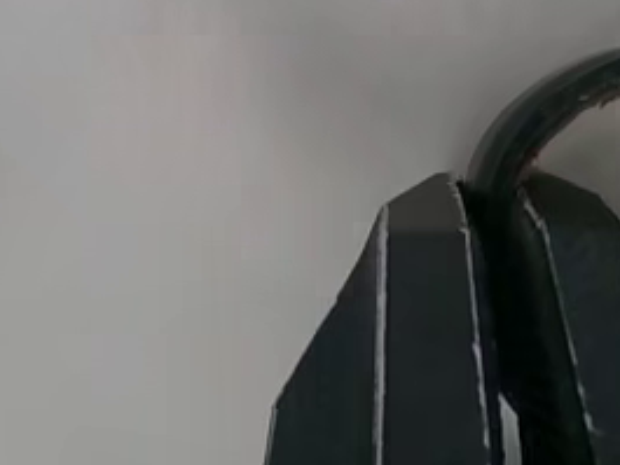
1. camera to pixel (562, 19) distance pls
100 mm
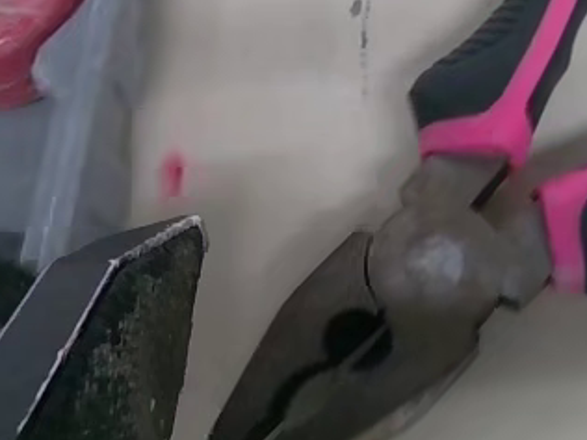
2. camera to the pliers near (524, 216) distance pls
108 mm
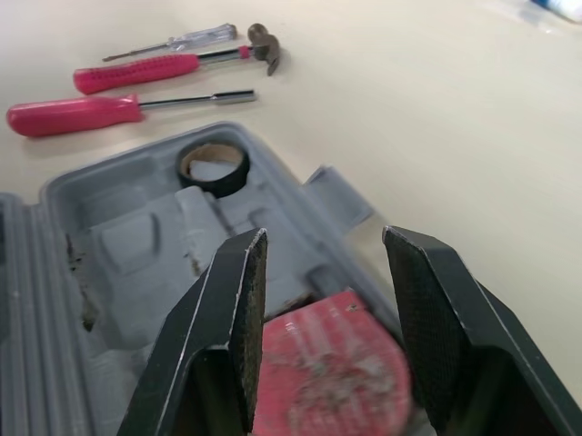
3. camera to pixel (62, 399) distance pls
141 mm
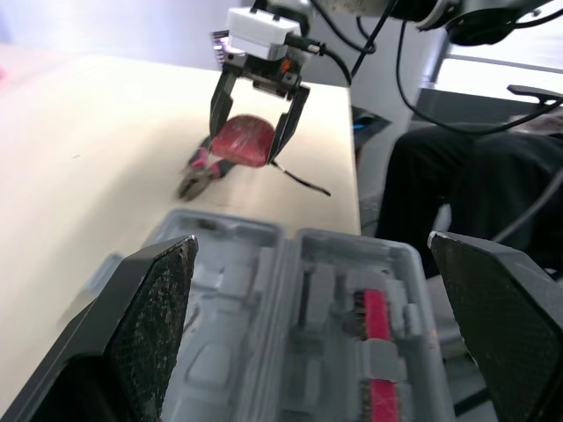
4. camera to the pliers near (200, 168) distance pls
419 mm
